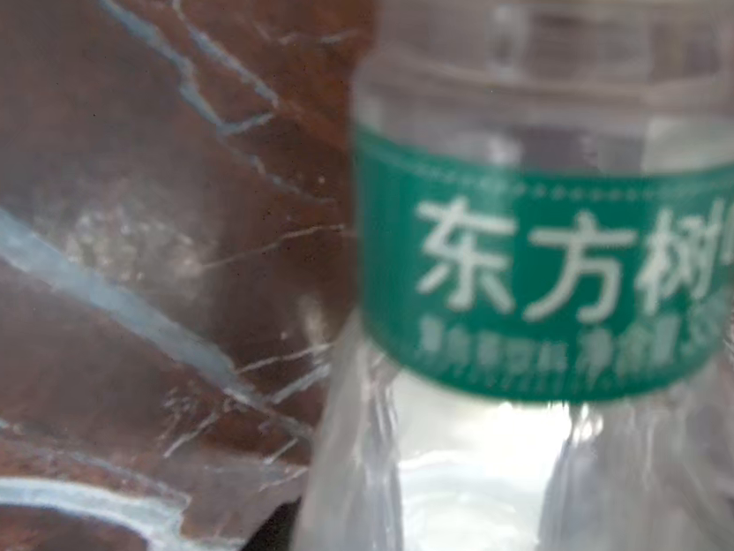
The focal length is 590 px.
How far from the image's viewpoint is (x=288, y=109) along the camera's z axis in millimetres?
86

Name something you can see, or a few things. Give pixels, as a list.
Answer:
- clear green-labelled bottle [545,269]

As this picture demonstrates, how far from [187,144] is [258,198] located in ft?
0.038

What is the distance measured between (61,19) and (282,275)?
4.2 cm

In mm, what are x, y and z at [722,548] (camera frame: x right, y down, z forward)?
(53, 39, 84)

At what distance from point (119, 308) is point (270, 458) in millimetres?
35

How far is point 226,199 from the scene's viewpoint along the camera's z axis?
9.3cm

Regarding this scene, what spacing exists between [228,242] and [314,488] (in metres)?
0.037

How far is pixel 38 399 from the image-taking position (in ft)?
0.355

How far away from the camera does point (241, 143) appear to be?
0.291ft

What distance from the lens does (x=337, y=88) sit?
0.085 metres

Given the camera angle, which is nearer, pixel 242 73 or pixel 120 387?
pixel 242 73

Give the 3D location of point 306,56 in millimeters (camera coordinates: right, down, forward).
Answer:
(-8, -28, 83)

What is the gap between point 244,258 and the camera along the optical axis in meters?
0.097

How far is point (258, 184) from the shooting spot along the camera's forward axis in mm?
91

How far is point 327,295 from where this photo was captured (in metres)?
0.100

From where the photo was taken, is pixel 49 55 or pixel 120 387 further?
pixel 120 387
